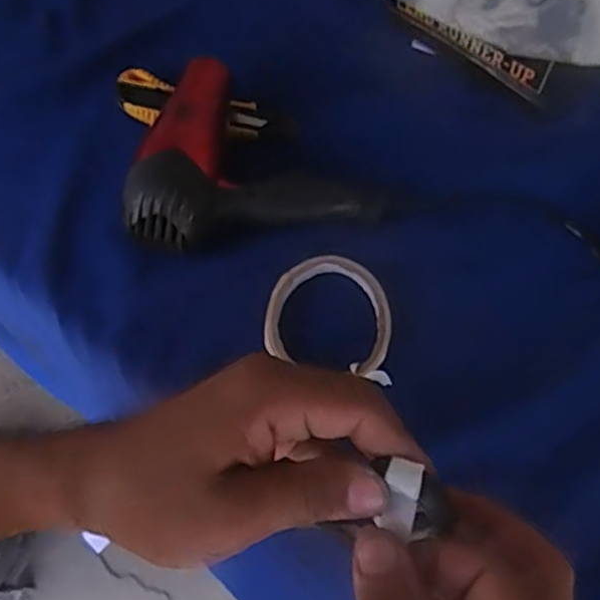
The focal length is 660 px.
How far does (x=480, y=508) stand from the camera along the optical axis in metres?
0.27

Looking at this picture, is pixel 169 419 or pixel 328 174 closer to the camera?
pixel 169 419

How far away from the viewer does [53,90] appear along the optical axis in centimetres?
54.8

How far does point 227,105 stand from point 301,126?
0.197 ft

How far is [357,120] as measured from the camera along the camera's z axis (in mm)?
508

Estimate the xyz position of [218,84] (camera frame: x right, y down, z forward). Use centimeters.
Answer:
(-6.1, -16.2, 48.9)

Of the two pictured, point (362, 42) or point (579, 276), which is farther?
point (362, 42)

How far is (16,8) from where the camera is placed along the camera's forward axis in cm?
58.1

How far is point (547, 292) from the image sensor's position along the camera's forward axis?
0.46 meters

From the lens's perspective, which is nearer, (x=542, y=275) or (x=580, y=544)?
(x=580, y=544)

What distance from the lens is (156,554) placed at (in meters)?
0.24

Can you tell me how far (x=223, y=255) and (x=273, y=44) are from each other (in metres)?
0.21

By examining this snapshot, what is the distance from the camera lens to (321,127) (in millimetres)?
509

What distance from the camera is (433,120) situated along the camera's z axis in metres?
0.51

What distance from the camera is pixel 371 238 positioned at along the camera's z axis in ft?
1.55

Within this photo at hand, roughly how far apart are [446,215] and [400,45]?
0.547 ft

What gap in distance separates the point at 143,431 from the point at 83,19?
44.4 centimetres

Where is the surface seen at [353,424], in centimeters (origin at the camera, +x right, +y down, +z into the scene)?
(2.0, 4.7, 25.0)

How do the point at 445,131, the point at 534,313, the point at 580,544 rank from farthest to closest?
the point at 445,131
the point at 534,313
the point at 580,544

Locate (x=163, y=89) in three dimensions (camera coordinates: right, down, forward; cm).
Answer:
(-11.1, -17.1, 52.9)

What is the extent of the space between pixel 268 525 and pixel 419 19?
43.7 centimetres

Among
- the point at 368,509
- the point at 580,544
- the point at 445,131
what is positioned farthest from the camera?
the point at 445,131

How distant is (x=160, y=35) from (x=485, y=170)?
0.962ft
